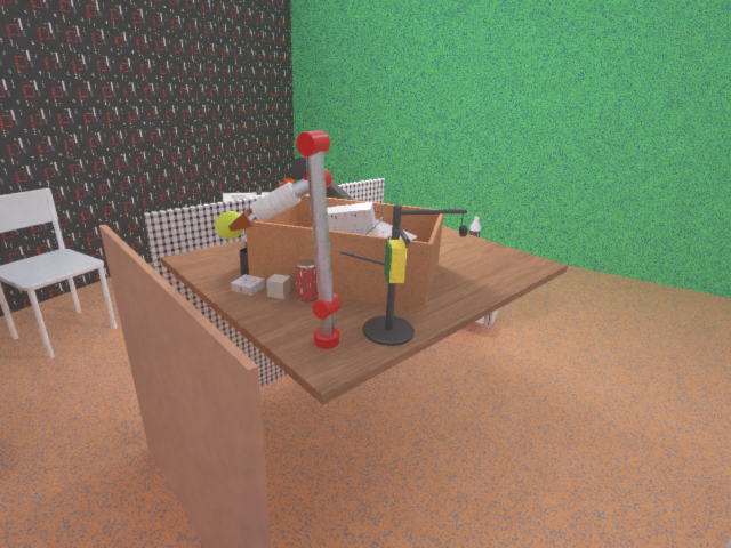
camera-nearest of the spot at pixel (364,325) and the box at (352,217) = spot at pixel (364,325)
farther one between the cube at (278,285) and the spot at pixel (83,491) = spot at pixel (83,491)
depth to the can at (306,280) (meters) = 1.32
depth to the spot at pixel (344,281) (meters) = 1.36
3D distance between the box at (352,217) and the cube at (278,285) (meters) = 0.38
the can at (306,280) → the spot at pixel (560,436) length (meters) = 1.53
